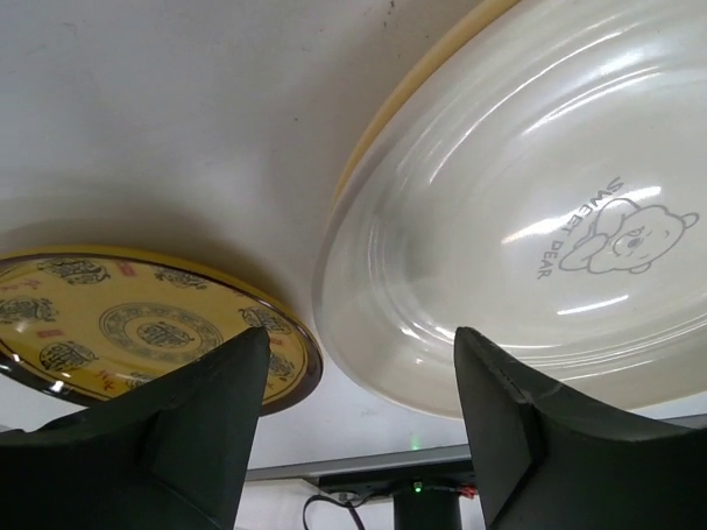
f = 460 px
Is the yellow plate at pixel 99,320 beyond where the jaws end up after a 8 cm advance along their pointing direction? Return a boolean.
false
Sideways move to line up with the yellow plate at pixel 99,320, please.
left by 11.7 cm
